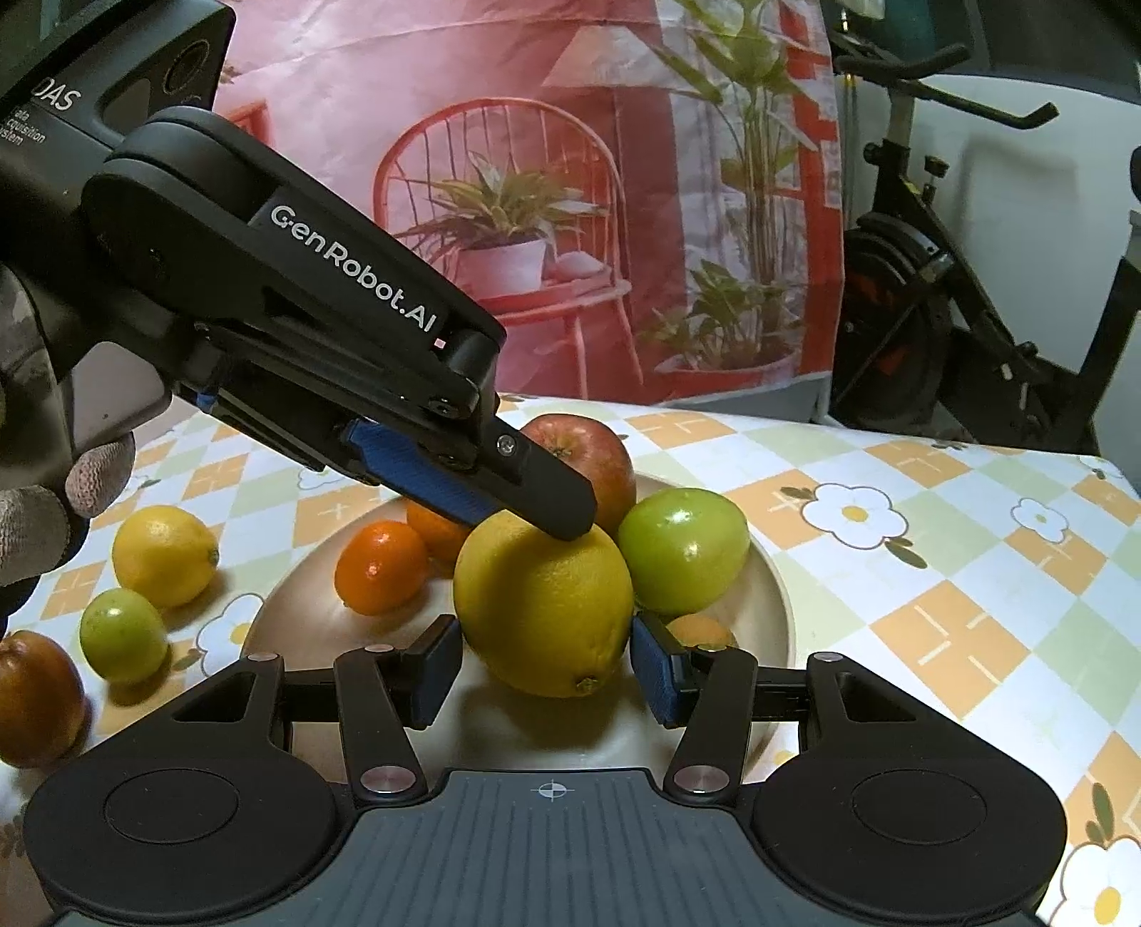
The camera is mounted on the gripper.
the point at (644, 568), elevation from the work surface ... 1.3 inches.
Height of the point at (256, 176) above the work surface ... 6.4 inches.
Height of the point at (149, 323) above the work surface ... 5.7 inches.
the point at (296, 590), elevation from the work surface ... 0.8 inches.
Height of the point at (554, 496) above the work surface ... 3.0 inches.
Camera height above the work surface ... 5.9 inches.
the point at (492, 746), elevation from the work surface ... 0.0 inches.
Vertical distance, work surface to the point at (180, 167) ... 6.6 inches.
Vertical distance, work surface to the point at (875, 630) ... 0.0 inches.
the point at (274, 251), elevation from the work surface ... 5.9 inches.
